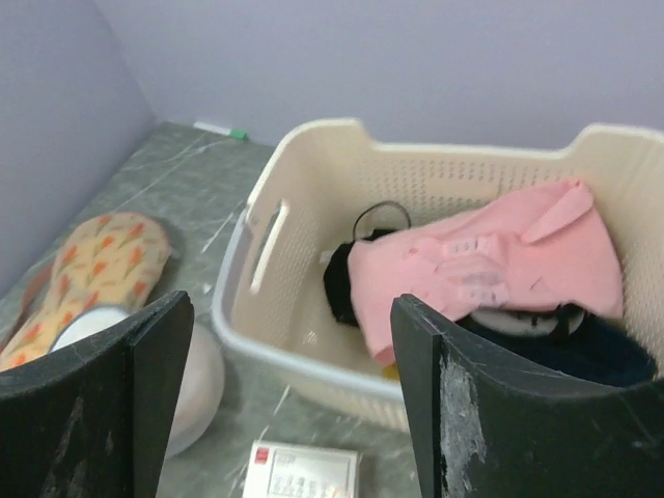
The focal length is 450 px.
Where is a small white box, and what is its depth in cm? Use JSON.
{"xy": [302, 472], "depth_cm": 44.1}
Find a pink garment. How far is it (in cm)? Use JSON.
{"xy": [494, 265], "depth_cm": 47.3}
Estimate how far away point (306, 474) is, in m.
0.439
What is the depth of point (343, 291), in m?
0.530
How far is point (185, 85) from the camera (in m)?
0.778
